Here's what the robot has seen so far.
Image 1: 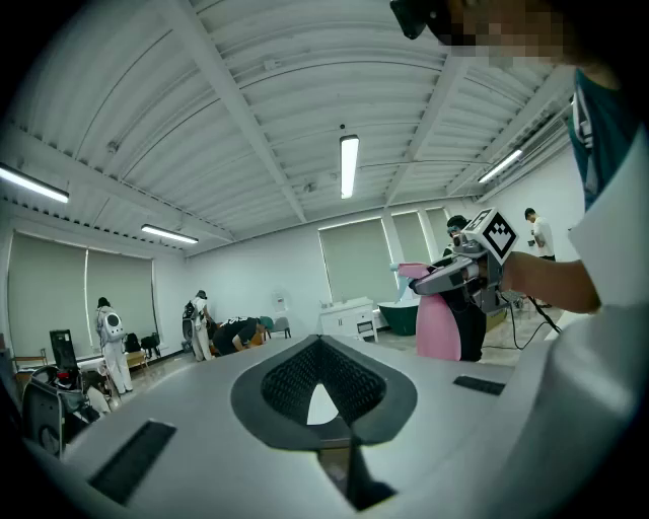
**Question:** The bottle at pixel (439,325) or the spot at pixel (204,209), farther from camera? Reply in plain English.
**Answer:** The spot at pixel (204,209) lies farther out.

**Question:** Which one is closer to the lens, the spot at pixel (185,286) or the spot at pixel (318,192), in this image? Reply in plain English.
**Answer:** The spot at pixel (318,192).

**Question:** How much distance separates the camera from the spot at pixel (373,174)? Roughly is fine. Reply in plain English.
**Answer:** About 257 cm.

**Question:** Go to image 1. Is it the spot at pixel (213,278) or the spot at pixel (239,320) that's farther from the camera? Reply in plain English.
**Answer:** The spot at pixel (213,278) lies farther out.

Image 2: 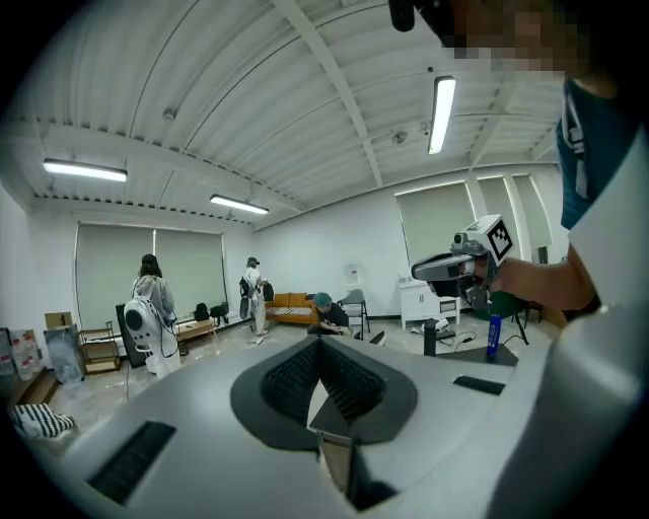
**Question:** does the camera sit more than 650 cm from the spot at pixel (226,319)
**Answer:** Nope.

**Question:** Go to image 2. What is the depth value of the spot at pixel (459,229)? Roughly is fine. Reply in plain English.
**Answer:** Somewhere near 261 cm.

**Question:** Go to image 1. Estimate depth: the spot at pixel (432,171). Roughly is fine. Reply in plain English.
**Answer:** 255 cm or so.

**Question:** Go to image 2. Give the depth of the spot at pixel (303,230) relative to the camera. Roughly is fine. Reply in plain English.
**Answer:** Its depth is about 414 cm.

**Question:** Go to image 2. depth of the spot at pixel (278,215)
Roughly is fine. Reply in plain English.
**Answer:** The camera is 430 cm from the spot at pixel (278,215).

